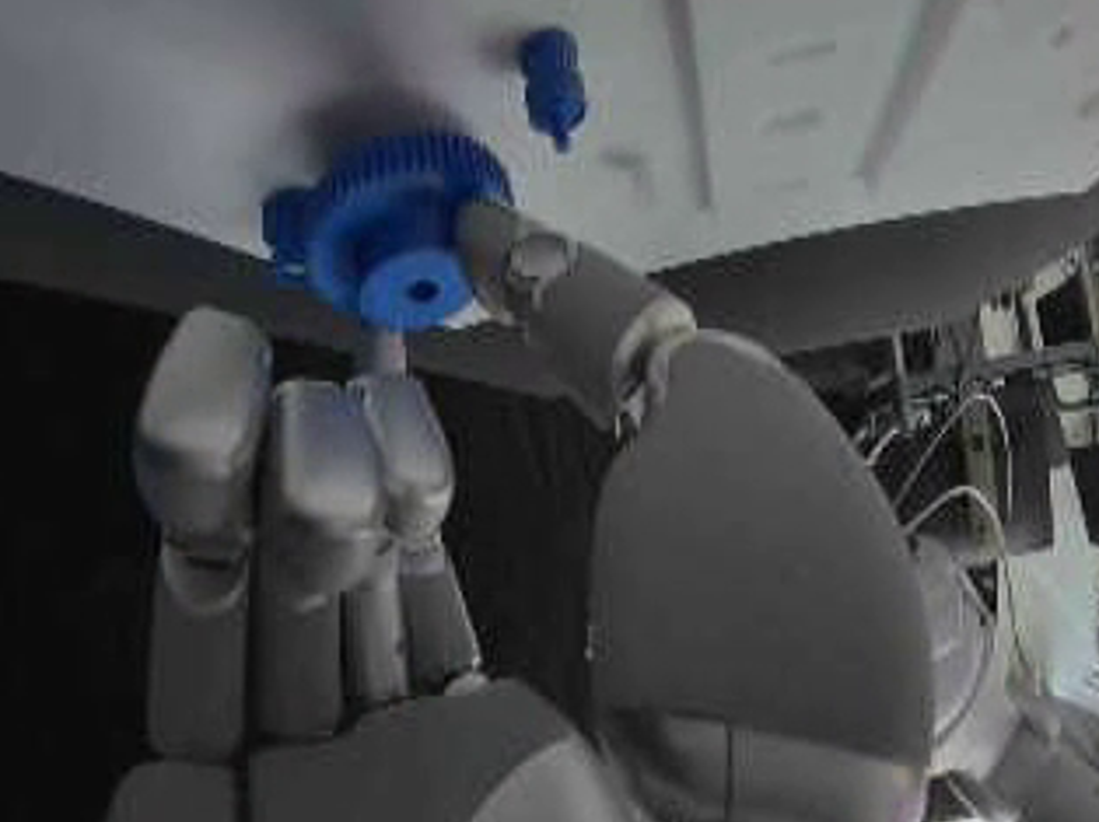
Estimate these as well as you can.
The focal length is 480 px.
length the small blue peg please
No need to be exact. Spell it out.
Two centimetres
